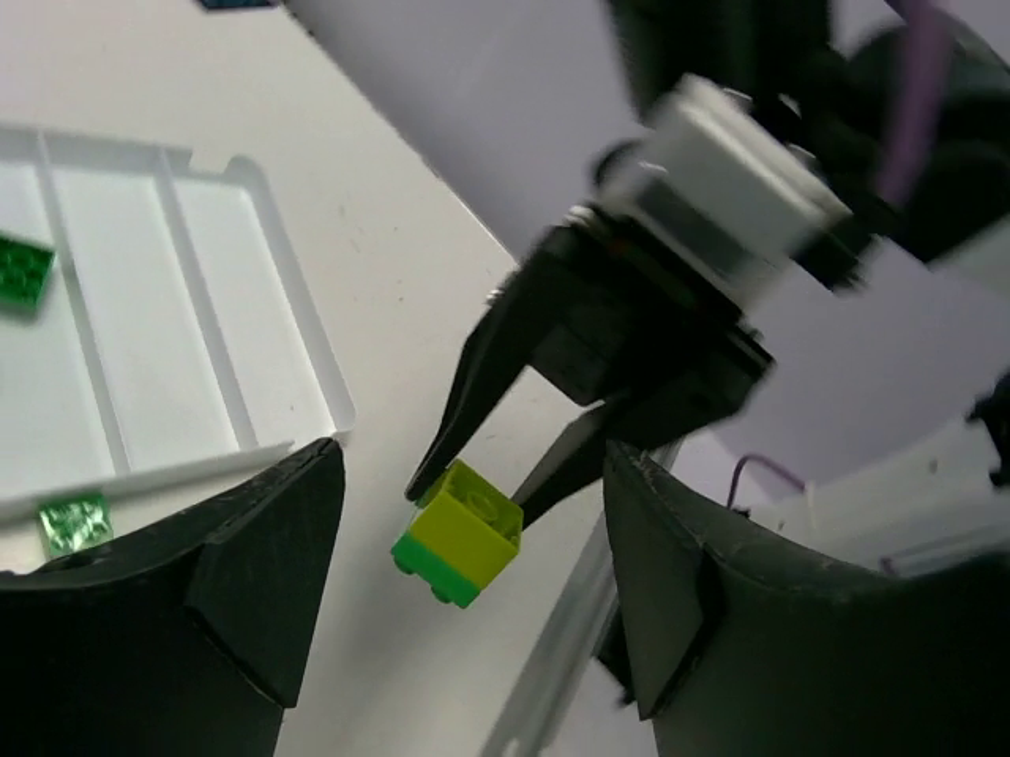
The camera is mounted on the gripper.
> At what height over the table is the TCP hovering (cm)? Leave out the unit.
31.8
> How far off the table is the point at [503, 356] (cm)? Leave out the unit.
29.1
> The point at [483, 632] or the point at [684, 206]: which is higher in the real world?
point at [684, 206]
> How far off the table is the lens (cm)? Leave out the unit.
42.9
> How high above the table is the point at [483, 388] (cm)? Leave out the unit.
27.7
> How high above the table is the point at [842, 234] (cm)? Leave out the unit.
39.8
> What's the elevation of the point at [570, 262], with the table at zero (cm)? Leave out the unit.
33.5
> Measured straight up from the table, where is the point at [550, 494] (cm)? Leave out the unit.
26.7
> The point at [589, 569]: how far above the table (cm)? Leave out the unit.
0.0
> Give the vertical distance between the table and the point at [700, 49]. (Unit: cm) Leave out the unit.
38.3
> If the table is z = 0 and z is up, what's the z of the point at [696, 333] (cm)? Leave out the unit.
34.4
